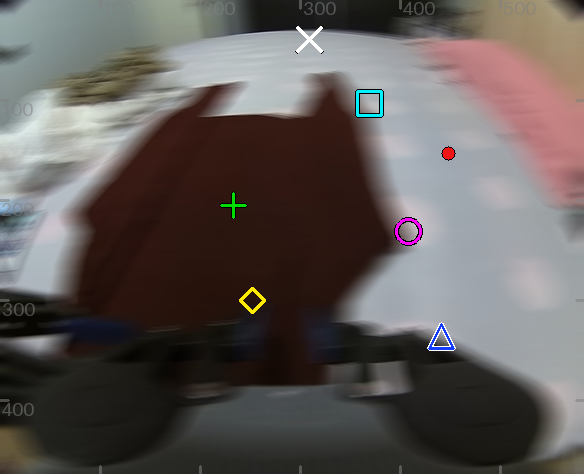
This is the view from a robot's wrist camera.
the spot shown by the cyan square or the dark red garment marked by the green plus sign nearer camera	dark red garment marked by the green plus sign
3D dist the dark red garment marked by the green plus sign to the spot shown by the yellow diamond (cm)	11.9
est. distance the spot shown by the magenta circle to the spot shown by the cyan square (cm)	32.8
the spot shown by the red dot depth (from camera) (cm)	34.8
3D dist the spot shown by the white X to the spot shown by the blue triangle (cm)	122.2
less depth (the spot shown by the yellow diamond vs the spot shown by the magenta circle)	spot shown by the yellow diamond
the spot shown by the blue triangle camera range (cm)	19.2
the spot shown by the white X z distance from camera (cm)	93.3
